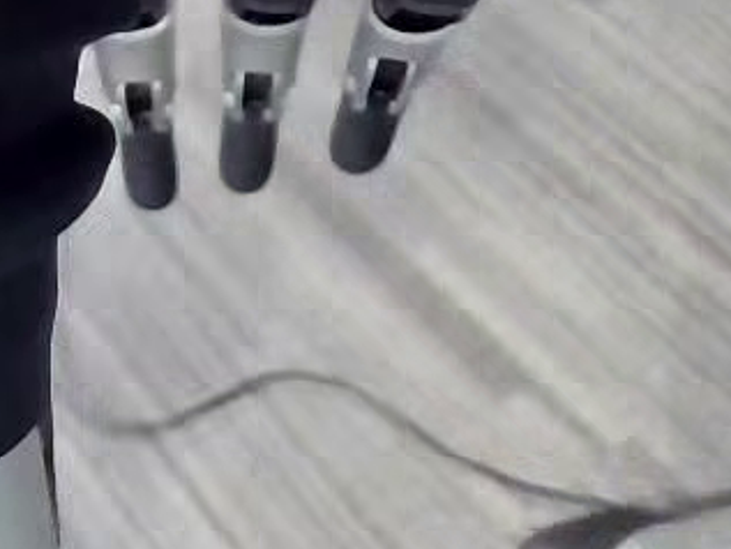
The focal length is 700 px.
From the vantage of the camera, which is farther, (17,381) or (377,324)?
(377,324)

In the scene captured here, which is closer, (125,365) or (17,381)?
(17,381)

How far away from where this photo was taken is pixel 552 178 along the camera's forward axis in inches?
22.94

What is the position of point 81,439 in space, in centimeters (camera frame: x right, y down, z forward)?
(-26.8, 15.7, 62.2)

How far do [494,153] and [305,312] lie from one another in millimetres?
201

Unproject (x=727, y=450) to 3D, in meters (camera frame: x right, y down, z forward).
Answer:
(0.246, 0.123, 0.531)

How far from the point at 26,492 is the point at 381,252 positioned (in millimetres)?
518

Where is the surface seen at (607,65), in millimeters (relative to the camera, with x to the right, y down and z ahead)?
(183, -161, 590)

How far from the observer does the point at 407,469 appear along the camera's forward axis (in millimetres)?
564

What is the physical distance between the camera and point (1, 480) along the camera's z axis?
0.078 meters

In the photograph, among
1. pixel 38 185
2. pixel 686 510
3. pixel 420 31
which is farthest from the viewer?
pixel 686 510

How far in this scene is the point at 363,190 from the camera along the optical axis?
610 mm

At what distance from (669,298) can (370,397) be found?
0.759ft

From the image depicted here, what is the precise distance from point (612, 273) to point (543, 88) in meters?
0.157

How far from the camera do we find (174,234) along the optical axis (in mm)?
637

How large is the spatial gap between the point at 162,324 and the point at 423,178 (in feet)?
0.872

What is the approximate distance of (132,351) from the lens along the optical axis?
626 mm

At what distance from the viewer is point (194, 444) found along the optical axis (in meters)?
0.600

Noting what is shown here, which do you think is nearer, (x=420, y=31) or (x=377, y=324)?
(x=420, y=31)

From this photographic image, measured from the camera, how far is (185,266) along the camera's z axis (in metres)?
0.630

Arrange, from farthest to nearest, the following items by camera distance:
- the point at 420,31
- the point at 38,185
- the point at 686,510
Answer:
the point at 686,510 > the point at 420,31 > the point at 38,185

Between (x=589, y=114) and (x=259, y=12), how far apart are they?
0.498 m

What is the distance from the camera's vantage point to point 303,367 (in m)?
0.593
